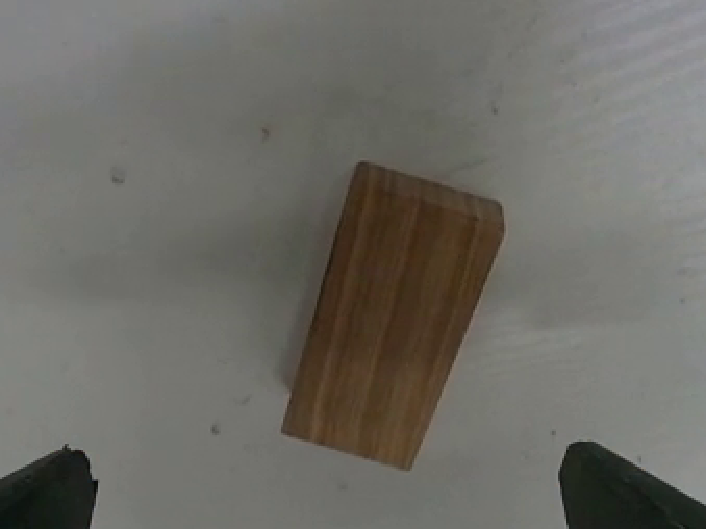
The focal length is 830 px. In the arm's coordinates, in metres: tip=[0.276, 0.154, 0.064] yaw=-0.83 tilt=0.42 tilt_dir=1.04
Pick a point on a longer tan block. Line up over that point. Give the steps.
Longer tan block: at (417, 244)
Spot straight below the gripper: (343, 397)
Offset right in the image ≈ 0.015 m
Offset up in the image ≈ 0.034 m
Image right, in the arm's axes = (cos(yaw), sin(yaw)) = (cos(-0.83), sin(-0.83)) = (0.675, -0.738)
Image up, in the arm's axes = (-sin(yaw), cos(yaw)) = (0.738, 0.675)
Move = offset right × image right + offset up × image up = 0.015 × (0.675, -0.738) + 0.034 × (0.738, 0.675) = (0.035, 0.012) m
New position = tip + move = (0.276, 0.154) + (0.035, 0.012) = (0.311, 0.166) m
Length of the move = √(0.035² + 0.012²) = 0.037 m
Lined up before moving (within 0.02 m)? 0.037 ≥ 0.02, so no
